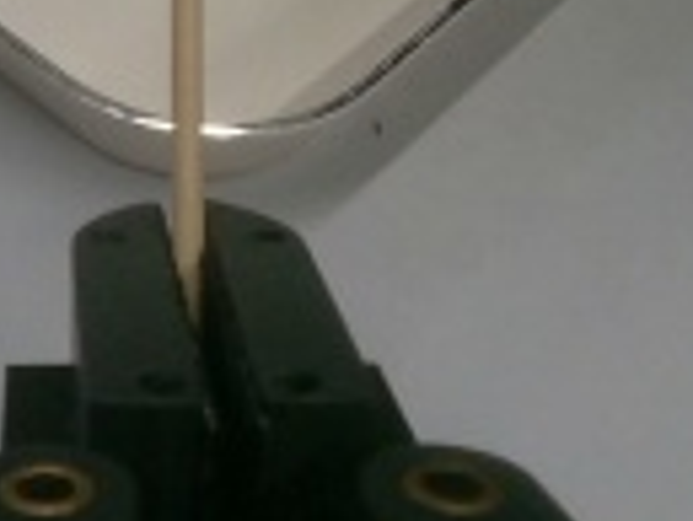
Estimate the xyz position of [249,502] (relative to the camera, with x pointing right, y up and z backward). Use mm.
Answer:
(-7, -16, -78)

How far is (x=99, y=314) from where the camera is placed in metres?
0.086

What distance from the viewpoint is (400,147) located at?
18.8 cm

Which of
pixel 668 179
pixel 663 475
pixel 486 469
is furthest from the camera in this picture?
pixel 668 179

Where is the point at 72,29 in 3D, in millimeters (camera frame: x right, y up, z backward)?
(-43, 37, -182)

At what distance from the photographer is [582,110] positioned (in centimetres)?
20.2

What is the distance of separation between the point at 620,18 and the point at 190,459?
16.0cm

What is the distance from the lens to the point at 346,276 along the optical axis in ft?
0.563

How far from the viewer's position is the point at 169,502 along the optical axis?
77mm

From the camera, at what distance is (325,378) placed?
0.263 ft

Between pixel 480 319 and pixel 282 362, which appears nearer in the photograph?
pixel 282 362

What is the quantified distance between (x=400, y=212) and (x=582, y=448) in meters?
0.042

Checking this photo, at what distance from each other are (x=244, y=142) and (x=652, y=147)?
7.4cm

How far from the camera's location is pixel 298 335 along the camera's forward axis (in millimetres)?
84

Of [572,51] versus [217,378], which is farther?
[572,51]

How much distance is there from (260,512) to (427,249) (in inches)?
4.09

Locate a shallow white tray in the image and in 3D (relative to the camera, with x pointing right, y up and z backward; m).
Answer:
[421, 51], at (0.010, 0.030, -0.175)

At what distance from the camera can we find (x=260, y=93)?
18.5 centimetres
